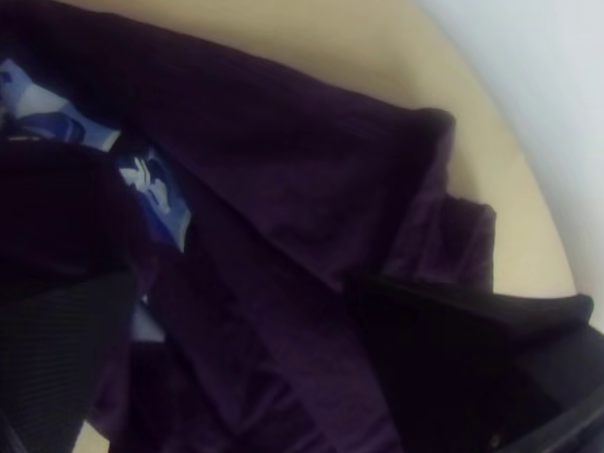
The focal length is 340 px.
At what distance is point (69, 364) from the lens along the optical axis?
2.36 inches

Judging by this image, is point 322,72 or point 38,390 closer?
point 38,390

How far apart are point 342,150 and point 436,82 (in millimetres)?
142

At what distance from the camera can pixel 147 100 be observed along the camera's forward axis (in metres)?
0.170

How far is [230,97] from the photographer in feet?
0.628

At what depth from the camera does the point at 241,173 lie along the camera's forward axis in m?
0.182

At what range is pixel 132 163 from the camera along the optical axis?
165 millimetres

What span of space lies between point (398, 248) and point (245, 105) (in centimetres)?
12.5

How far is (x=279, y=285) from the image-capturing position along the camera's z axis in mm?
186

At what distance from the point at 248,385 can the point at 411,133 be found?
187mm

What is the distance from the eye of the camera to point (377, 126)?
0.687 ft

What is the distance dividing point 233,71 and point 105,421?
0.725ft

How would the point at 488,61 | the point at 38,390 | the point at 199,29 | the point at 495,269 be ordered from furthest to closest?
the point at 488,61 → the point at 495,269 → the point at 199,29 → the point at 38,390

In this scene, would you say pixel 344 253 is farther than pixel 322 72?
No

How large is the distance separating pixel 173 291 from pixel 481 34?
444 millimetres

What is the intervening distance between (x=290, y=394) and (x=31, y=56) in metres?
0.268

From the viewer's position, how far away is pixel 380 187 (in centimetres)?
20.0

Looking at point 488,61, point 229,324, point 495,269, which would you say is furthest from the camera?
point 488,61

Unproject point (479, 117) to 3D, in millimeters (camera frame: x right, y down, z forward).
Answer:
(173, -96, 274)

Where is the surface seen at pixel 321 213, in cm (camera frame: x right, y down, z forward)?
(1.1, -0.7, 19.2)

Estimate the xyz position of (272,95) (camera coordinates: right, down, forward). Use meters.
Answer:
(-0.017, -0.082, 0.198)

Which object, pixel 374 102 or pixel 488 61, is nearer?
pixel 374 102

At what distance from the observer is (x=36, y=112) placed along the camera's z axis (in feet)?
0.442
